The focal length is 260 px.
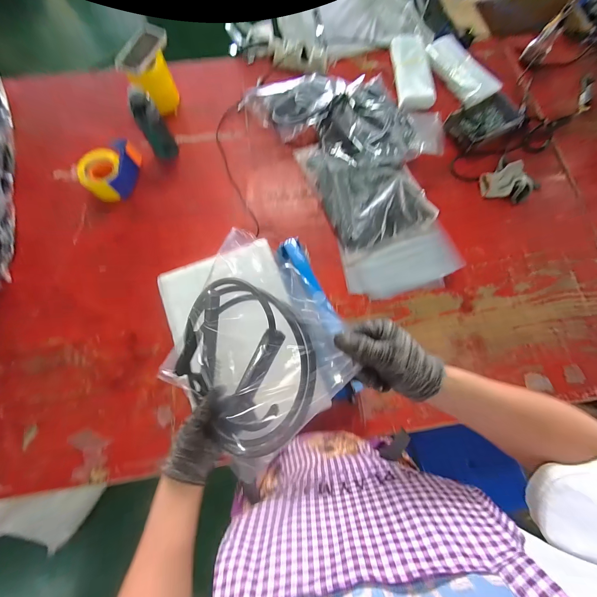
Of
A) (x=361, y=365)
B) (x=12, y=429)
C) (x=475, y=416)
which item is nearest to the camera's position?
(x=361, y=365)

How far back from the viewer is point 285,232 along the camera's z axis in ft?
2.41

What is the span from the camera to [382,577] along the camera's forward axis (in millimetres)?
199

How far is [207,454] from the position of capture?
39.1cm

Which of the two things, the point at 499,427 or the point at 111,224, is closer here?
the point at 499,427

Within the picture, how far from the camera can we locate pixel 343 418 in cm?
61.0

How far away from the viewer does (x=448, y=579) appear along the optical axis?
19.4 cm

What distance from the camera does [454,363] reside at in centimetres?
65.3

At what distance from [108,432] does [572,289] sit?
1.21m

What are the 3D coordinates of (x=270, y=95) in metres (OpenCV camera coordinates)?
(-0.083, -0.591, 0.765)

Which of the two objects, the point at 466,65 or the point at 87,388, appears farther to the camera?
the point at 466,65

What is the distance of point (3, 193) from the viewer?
2.443 ft

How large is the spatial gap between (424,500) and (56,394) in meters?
0.80

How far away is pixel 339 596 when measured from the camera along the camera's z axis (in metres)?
0.19

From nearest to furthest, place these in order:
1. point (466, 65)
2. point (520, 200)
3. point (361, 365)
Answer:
point (361, 365), point (520, 200), point (466, 65)

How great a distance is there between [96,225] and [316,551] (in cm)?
89.9

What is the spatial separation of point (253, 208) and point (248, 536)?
710 millimetres

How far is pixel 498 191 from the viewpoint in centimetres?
75.1

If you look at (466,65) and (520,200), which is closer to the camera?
(520,200)

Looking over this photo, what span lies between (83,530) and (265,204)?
1663 millimetres

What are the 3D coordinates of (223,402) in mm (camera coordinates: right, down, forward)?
(-116, 160, 404)

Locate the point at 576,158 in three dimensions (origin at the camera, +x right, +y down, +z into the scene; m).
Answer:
(0.886, -0.446, 0.836)

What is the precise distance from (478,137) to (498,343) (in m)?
0.61
